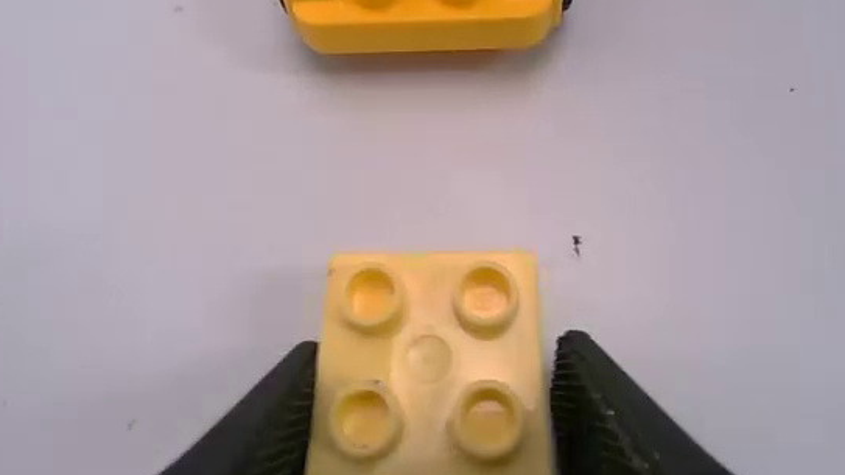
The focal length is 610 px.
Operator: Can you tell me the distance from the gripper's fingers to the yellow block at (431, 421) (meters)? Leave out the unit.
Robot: 0.015
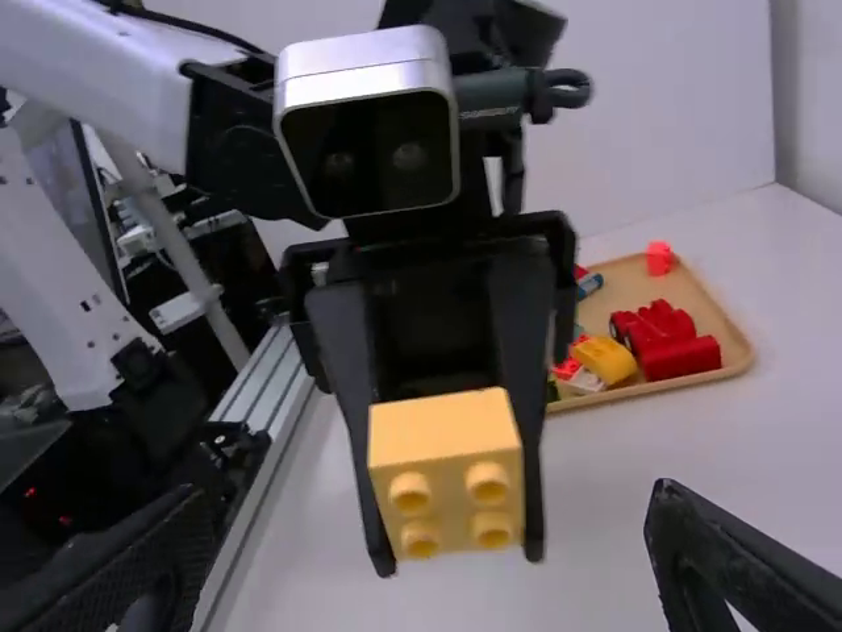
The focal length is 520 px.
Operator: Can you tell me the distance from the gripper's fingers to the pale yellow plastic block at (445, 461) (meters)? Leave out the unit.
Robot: 0.012
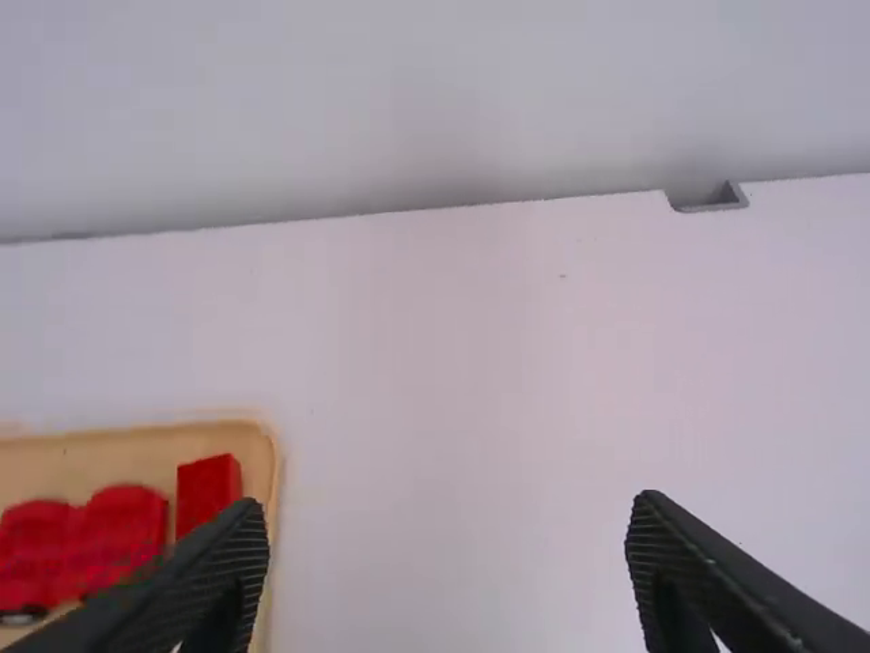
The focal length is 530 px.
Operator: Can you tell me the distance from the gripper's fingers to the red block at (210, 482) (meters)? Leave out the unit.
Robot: 0.247
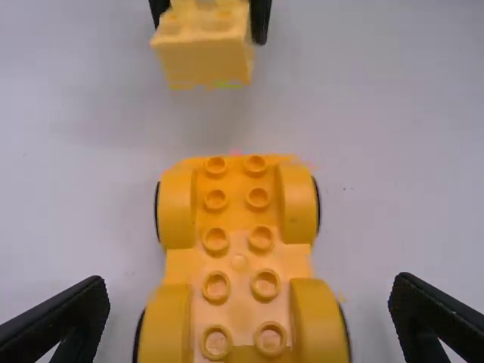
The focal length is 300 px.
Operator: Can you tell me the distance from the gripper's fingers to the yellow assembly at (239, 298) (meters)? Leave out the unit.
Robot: 0.004
